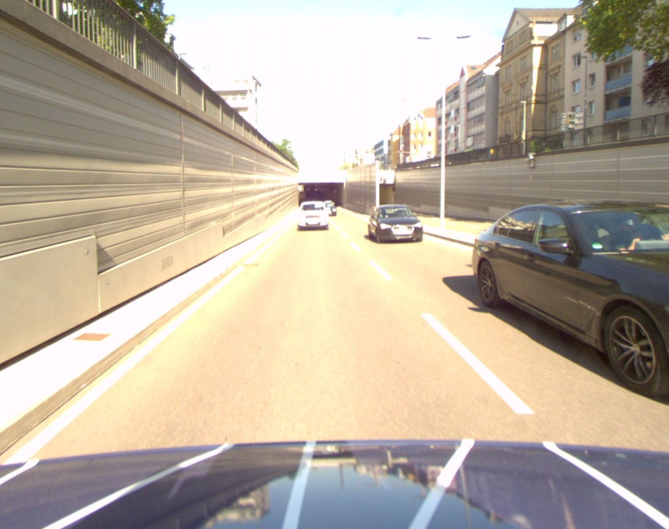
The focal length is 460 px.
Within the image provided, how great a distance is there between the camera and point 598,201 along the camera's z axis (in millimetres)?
23596

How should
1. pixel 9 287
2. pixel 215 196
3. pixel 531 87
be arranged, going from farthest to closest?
pixel 531 87 > pixel 215 196 > pixel 9 287

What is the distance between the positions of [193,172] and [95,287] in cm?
506

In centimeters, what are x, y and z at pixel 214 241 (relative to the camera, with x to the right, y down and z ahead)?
(-328, -65, 1236)

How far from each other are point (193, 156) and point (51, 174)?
5749 millimetres

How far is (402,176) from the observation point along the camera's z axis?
75.2m

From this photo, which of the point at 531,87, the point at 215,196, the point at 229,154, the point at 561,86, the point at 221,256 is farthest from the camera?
the point at 531,87

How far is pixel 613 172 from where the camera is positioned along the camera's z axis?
73.3 feet

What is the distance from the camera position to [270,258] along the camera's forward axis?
14625 millimetres

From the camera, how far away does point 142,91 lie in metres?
6.70

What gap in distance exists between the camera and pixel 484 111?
7251 centimetres

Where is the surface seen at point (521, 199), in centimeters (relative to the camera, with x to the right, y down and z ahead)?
(1268, -458, 3207)

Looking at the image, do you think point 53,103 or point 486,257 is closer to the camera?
point 53,103

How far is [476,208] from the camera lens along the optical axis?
41055 mm

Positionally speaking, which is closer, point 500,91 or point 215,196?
point 215,196

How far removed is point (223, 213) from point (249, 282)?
4191 mm

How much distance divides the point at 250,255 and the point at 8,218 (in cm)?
1063

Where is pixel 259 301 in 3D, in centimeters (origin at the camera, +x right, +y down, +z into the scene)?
(-133, 62, 814)

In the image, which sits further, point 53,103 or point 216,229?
point 216,229

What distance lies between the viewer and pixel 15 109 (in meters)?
4.02

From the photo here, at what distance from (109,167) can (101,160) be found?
20cm

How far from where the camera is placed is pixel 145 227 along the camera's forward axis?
7456 millimetres

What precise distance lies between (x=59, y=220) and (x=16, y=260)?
0.84 m
